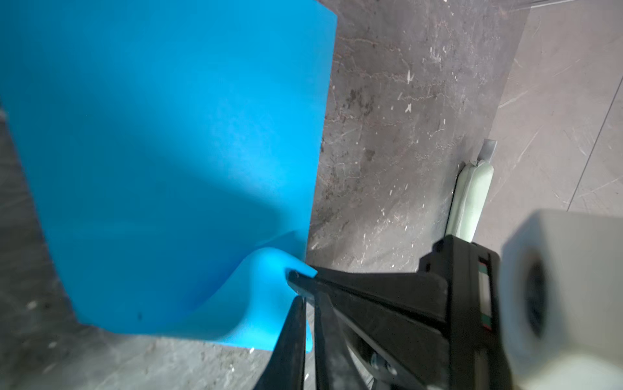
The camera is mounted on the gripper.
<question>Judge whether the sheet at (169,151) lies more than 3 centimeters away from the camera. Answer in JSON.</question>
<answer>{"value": true}</answer>
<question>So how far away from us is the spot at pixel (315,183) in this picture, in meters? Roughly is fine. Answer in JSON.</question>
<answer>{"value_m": 0.13}</answer>
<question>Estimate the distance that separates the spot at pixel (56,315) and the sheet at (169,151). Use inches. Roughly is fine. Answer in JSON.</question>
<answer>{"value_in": 2}</answer>
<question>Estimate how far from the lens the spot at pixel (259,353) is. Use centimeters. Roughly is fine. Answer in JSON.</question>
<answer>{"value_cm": 13}</answer>
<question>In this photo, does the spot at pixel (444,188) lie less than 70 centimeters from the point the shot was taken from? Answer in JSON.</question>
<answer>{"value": true}</answer>
